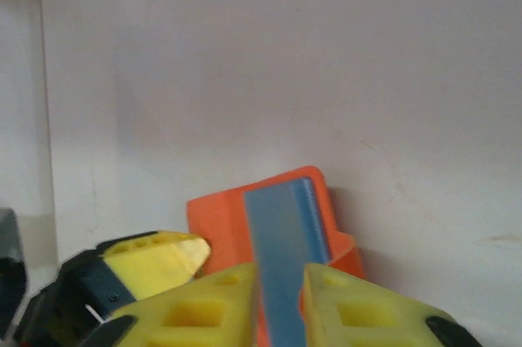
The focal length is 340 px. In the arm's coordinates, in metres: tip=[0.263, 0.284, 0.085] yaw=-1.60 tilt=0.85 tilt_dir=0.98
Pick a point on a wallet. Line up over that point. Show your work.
Wallet: at (219, 219)
Going straight down, the gripper lands at: (402, 227)
Gap right in the image ≈ -0.116 m
Gap up in the image ≈ -0.013 m (measured parallel to the ground, though from here the point appears above the landing spot)
Image right, in the arm's axes = (cos(yaw), sin(yaw)) = (cos(-1.60), sin(-1.60)) = (-0.029, -1.000)
Image up, in the arm's axes = (-sin(yaw), cos(yaw)) = (1.000, -0.029)
Move = gap right · image right + gap up · image up = -0.116 · (-0.029, -1.000) + (-0.013) · (1.000, -0.029) = (-0.010, 0.116) m
Goal = tip + move = (0.263, 0.284) + (-0.010, 0.116) = (0.253, 0.400) m
Length of the move = √((-0.010)² + 0.116²) = 0.116 m
Lined up before moving (within 0.02 m)? 0.116 ≥ 0.02, so no
